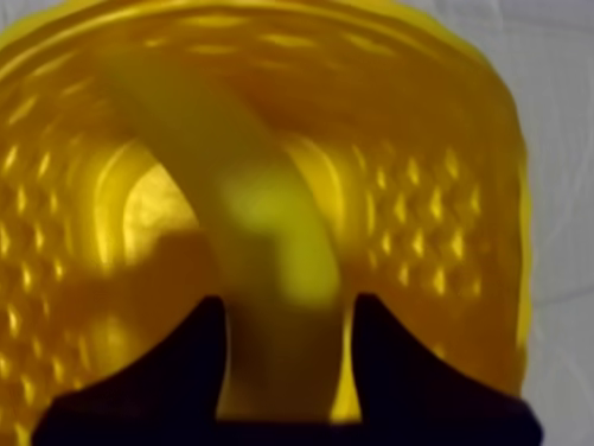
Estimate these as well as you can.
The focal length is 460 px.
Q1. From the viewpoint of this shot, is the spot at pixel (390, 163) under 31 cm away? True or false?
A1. true

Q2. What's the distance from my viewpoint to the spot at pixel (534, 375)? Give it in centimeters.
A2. 25.2

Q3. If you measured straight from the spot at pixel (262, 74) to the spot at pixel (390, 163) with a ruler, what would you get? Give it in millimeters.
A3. 64

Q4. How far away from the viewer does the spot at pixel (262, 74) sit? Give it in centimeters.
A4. 17.2

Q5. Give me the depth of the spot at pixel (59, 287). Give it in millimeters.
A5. 178

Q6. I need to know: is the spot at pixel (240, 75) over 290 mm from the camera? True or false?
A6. false

